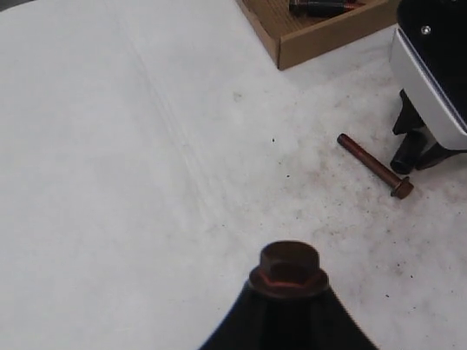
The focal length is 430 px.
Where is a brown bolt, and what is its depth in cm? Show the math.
Location: (402, 187)
Opposite edges: (356, 142), (408, 195)
Apparent size = √((408 − 356)² + (195 − 142)²) = 74 px
Physical size ≈ 6.1 cm
Distance from the camera = focal length × physical size ÷ apparent size = 430 × 6.1 ÷ 74 = 35.4 cm
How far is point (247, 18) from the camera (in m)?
0.411
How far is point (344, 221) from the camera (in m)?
0.337
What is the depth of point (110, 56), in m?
0.400
